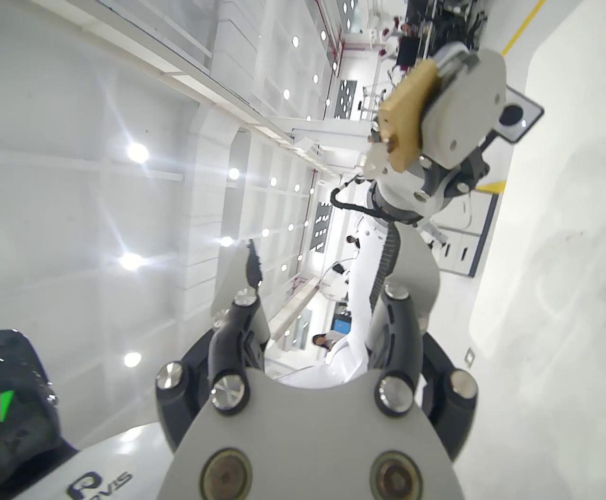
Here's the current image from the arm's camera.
I'd like the distance from the camera to the lock at (408, 117).
=> 0.4 feet.
So which is further, pixel (544, 275) or pixel (326, 291)?
=> Pixel (326, 291).
From the camera, how far is pixel (171, 144)?
=> 11.8 feet.
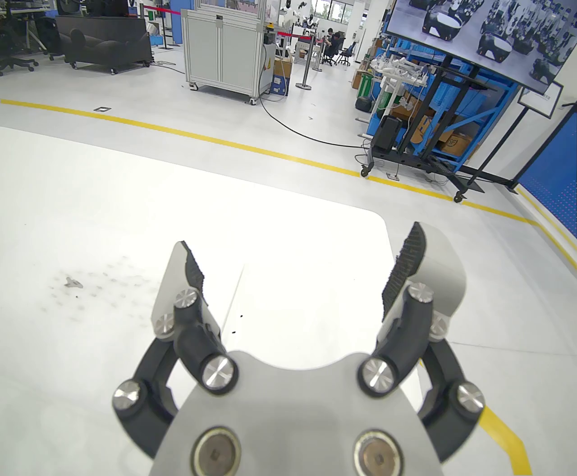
I'd like the distance from the camera to the tiny key at (71, 282).
=> 0.8 feet.
So which is further, pixel (151, 400) or pixel (372, 86)?
=> Pixel (372, 86).
From the camera, how far is pixel (171, 222)?
=> 1.1 feet.
